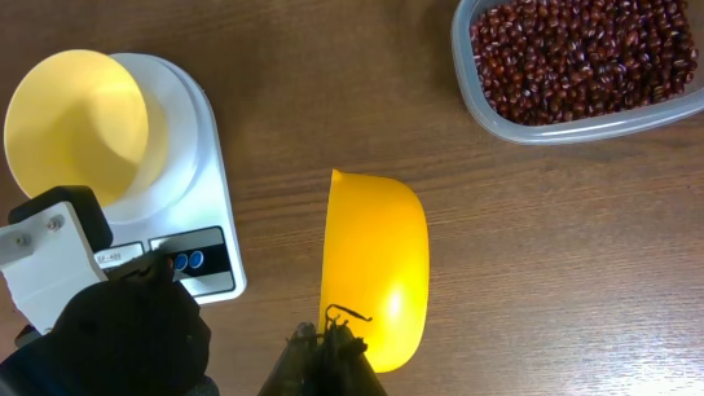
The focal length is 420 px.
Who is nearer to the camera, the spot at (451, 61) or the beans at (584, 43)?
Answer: the beans at (584, 43)
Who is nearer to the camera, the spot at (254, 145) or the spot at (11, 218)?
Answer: the spot at (11, 218)
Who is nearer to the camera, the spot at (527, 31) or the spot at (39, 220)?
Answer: the spot at (39, 220)
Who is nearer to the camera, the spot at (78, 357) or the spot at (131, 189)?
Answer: the spot at (78, 357)
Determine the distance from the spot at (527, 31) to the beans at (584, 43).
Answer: 1.5 inches
